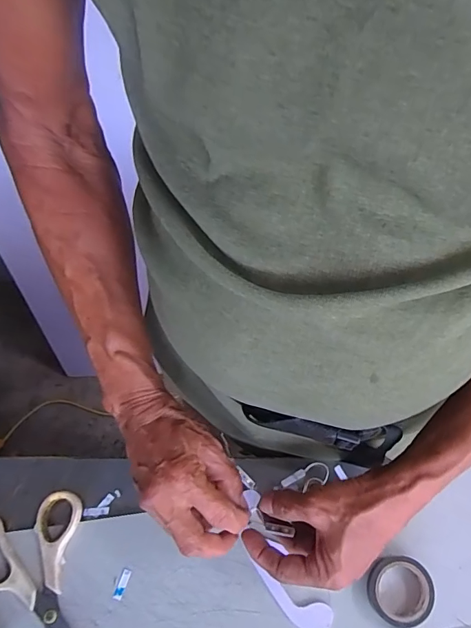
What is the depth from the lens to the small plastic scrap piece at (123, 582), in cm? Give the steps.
Edges: (128, 569), (116, 600)
Real size across the view ≈ 3.1 cm
Size in pixels = √((128 - 116)² + (600 - 569)²) = 33 px
Focal length ≈ 430 px
Depth = focal length · real size / size in pixels = 430 · 3.1 / 33 = 40.4 cm
